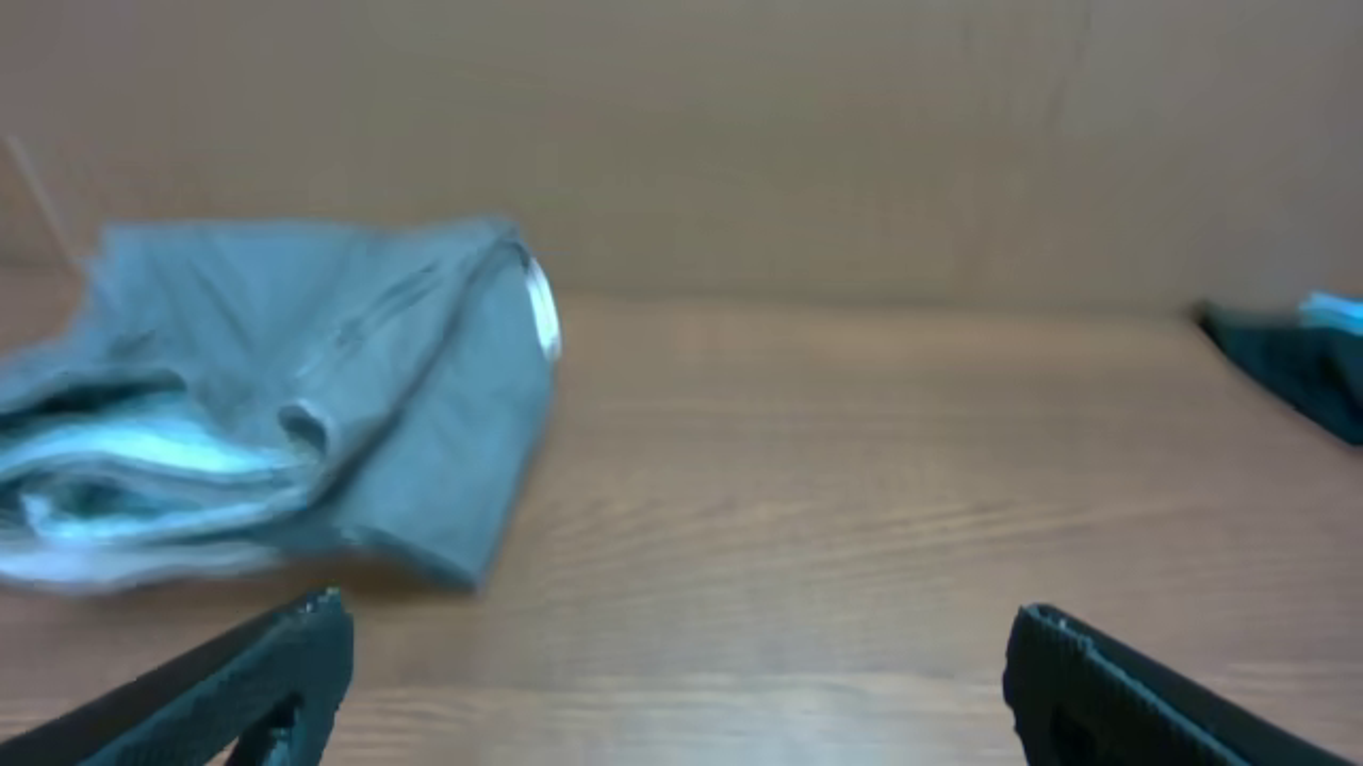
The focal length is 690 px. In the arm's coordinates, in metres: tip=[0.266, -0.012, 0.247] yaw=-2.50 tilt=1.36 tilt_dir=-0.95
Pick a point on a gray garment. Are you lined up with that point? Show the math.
Gray garment: pixel (333, 339)
Spot straight below the gripper: below the picture
Offset right in the picture ≈ -0.171 m
Offset up in the picture ≈ 0.247 m
Picture right, in the arm's axes = (cos(yaw), sin(yaw)) = (cos(-2.50), sin(-2.50)) = (-0.801, -0.598)
Picture up, in the arm's axes = (-sin(yaw), cos(yaw)) = (0.598, -0.801)
Move = offset right · picture right + offset up · picture up = -0.171 · (-0.801, -0.598) + 0.247 · (0.598, -0.801) = (0.285, -0.096) m
Goal = tip + move = (0.266, -0.012) + (0.285, -0.096) = (0.551, -0.108) m
Length of the move = √(0.285² + (-0.096)²) = 0.301 m
Lined up (within 0.02 m)? 0.301 ≥ 0.02, so no
